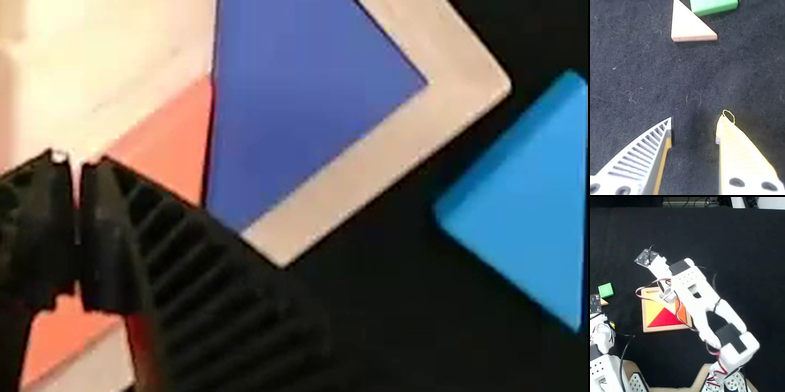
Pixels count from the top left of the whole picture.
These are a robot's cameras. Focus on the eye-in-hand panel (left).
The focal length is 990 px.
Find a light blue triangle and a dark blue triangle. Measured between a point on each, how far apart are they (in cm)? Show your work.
Light blue triangle: pixel (534, 203), depth ≈ 17.3 cm
Dark blue triangle: pixel (298, 58), depth ≈ 16.7 cm
Offset in the image plane ≈ 4.9 cm
Depth offset = 17.3 - 16.7 = 0.6 cm
Distance = sqrt(offset in the image plane^2 + depth offset^2) = sqrt(4.9^2 + 0.6^2) = 4.9 cm
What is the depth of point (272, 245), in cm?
17.7
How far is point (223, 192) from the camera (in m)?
0.173
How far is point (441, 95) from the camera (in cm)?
16.9
